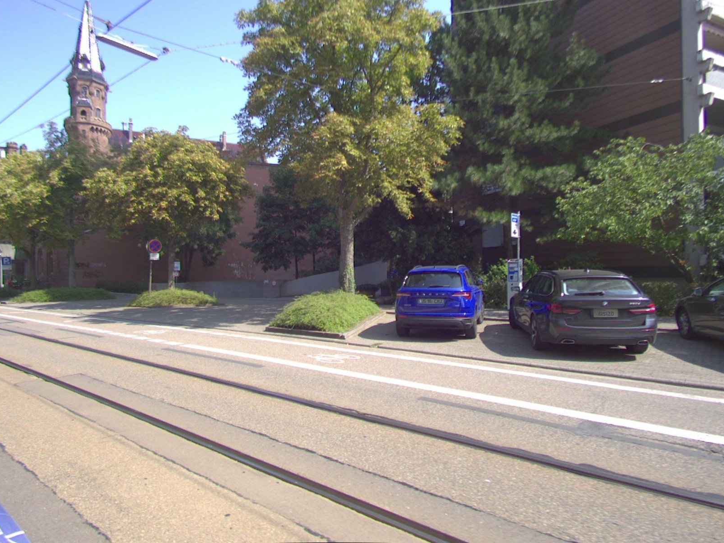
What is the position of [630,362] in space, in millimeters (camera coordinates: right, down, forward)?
(4295, 1415, 7510)

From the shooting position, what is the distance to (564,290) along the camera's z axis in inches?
313

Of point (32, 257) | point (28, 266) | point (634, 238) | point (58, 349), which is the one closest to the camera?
point (58, 349)

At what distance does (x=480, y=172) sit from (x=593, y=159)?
134 inches

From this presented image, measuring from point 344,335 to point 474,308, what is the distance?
9.40 ft

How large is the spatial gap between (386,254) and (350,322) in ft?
22.7

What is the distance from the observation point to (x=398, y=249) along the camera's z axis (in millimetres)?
17715

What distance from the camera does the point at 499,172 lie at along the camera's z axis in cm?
1561

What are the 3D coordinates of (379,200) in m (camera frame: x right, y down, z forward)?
(0.61, -2.41, 15.77)

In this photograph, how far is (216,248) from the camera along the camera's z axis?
3362 cm

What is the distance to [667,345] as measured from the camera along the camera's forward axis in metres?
8.66

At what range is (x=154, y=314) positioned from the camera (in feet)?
58.6

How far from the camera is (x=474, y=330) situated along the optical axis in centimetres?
977

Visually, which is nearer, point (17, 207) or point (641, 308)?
point (641, 308)

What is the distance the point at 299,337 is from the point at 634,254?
13697mm

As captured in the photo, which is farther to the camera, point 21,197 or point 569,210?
point 21,197

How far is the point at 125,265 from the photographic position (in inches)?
1580

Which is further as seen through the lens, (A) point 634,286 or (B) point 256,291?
(B) point 256,291

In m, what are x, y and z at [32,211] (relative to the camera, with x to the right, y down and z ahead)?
(-19.56, -3.49, 25.72)

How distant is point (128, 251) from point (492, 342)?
1549 inches

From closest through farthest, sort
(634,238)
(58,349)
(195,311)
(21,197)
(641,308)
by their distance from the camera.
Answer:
1. (641,308)
2. (58,349)
3. (634,238)
4. (195,311)
5. (21,197)

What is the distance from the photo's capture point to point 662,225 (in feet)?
45.0

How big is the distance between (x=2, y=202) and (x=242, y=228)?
823 inches
